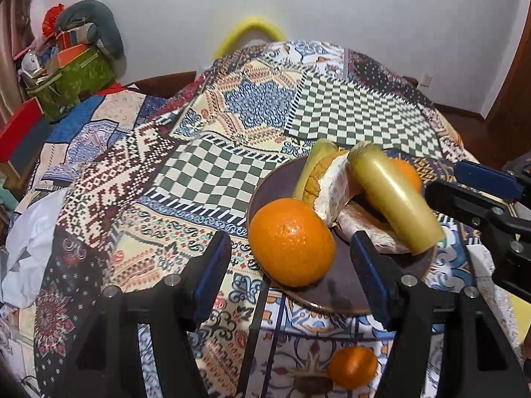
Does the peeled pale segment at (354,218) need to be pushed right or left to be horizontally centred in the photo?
left
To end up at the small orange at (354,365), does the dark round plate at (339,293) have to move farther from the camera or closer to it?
closer
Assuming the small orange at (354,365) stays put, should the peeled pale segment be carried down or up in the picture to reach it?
down
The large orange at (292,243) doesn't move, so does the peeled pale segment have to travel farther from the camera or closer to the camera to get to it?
closer
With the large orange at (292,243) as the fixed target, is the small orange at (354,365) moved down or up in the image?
up
